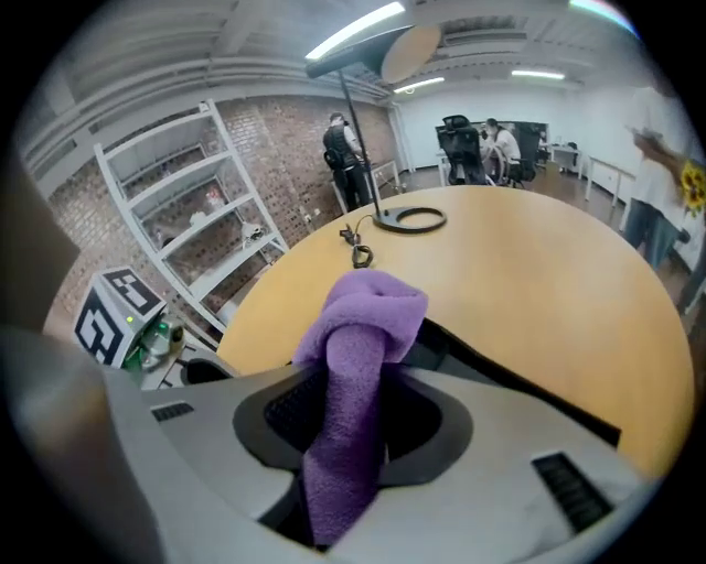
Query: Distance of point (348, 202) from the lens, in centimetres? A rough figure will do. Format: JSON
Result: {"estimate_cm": 232}
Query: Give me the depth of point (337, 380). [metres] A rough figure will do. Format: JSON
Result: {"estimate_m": 0.08}
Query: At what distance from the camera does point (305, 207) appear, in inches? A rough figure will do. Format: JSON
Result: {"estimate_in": 90}
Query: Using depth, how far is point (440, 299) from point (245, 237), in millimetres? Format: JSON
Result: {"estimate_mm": 1585}
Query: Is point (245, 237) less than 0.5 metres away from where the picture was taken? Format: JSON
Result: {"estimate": false}
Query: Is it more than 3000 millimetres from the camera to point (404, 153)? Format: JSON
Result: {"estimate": true}
